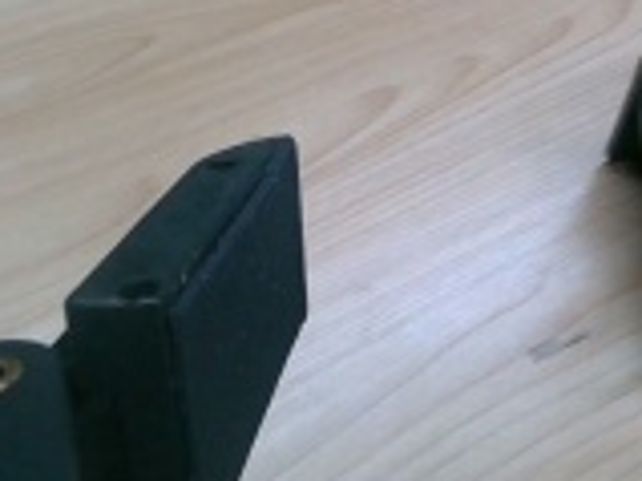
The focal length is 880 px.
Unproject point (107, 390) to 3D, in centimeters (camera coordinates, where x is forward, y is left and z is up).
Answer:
(7.4, 1.6, -1.1)

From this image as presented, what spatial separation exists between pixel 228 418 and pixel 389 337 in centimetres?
19.4

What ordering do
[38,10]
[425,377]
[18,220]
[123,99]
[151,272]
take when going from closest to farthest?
[151,272] < [425,377] < [18,220] < [123,99] < [38,10]

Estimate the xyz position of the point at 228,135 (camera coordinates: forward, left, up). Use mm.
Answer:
(312, 31, 37)

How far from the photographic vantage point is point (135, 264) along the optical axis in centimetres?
7.6

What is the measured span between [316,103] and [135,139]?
6.3cm

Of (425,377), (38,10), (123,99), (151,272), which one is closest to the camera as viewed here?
(151,272)

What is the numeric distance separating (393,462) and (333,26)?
171 mm

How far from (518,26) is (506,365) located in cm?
14.8

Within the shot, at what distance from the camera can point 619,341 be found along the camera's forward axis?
27.1cm

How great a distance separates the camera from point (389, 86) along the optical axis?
32.6cm

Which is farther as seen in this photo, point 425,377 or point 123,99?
point 123,99

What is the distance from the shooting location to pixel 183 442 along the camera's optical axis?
75 mm

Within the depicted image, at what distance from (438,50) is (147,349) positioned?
0.28m

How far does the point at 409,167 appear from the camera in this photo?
306 millimetres

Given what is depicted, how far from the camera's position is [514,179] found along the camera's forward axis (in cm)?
30.4

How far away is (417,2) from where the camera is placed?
0.35m

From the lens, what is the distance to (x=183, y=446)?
0.245 feet

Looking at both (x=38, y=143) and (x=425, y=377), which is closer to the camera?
(x=425, y=377)

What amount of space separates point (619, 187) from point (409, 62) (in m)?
0.09

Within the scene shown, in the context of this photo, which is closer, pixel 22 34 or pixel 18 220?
pixel 18 220

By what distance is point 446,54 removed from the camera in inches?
13.21

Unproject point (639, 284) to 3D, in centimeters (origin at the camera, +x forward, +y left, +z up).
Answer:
(28.2, -10.6, -1.6)
